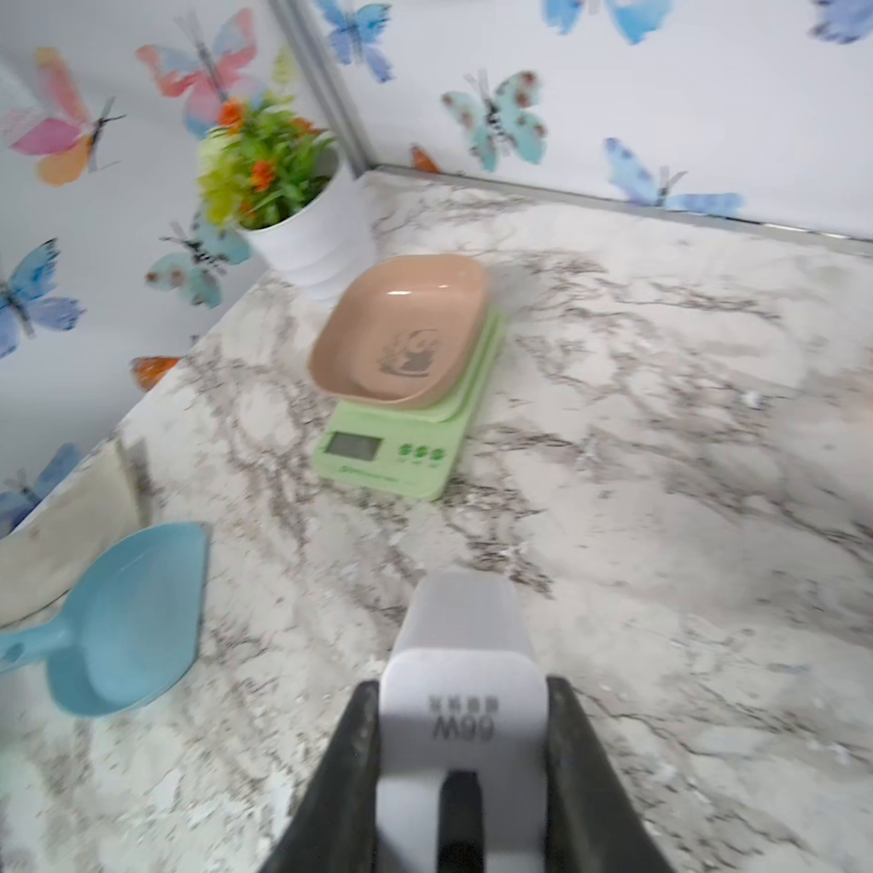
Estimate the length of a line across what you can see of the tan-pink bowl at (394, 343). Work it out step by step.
True size ≈ 13.2 cm
Edge pixels: (371, 404), (428, 255)
Size in pixels = √((428 − 371)² + (404 − 255)²) = 160 px
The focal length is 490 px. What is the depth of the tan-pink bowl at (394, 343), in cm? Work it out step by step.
Depth = focal length × true size / size in pixels = 490 × 13.2 / 160 = 40.4 cm
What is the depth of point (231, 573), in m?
0.413
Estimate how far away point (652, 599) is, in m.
0.290
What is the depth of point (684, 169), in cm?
44.3
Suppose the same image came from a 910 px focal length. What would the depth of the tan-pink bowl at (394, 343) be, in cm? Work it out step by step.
Depth = focal length × true size / size in pixels = 910 × 13.2 / 160 = 75.1 cm
